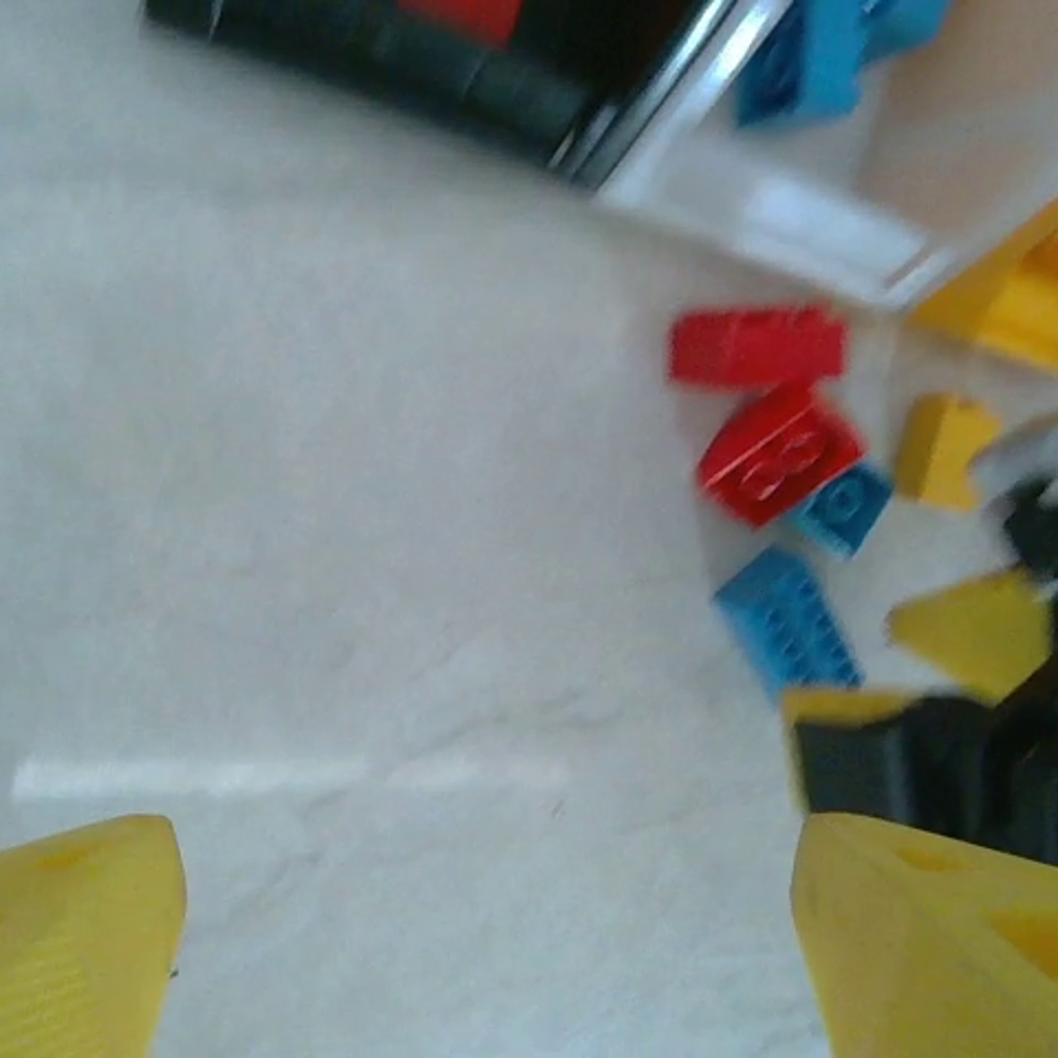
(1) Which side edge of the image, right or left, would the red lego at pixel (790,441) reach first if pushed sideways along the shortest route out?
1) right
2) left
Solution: 1)
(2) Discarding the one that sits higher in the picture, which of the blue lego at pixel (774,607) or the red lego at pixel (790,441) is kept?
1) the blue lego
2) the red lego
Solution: 1)
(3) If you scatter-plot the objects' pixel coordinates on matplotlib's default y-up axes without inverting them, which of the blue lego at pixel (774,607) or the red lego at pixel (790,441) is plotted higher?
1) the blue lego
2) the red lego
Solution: 1)
